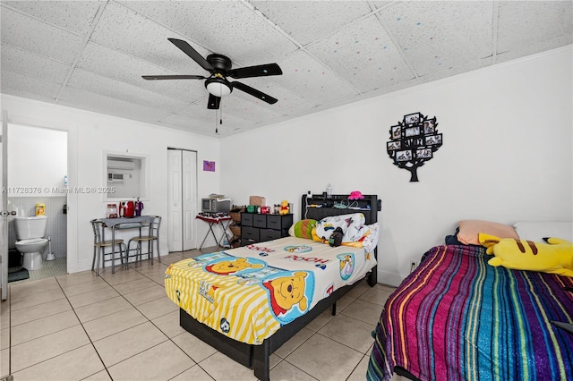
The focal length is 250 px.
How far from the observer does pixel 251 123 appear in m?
4.92

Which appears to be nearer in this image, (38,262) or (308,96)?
(308,96)

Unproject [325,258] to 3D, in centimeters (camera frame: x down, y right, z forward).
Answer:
(71, 40, 253)

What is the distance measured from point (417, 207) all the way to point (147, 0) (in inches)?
138

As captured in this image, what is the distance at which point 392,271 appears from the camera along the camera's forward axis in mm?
3477

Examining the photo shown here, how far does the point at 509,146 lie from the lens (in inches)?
105

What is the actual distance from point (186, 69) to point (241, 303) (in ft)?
8.41

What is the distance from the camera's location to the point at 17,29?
6.98 feet

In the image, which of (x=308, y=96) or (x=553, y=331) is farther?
(x=308, y=96)

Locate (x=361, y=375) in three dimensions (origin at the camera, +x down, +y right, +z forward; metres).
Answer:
(1.34, 0.54, 1.79)

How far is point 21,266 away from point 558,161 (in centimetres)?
753

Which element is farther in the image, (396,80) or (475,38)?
(396,80)

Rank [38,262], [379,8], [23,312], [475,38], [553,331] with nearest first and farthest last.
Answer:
[553,331] < [379,8] < [475,38] < [23,312] < [38,262]

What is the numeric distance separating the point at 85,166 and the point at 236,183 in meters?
2.72

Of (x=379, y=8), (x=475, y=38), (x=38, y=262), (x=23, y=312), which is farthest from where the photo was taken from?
(x=38, y=262)

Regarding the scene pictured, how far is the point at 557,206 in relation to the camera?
2.44 m

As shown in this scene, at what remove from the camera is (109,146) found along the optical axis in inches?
173

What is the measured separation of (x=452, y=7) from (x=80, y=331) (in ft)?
14.0

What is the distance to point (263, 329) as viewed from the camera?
161cm

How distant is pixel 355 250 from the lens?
2902mm

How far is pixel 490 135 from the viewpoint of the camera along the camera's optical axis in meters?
2.77

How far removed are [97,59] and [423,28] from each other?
127 inches

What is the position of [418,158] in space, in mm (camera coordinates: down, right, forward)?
(-415, 1726, 3215)
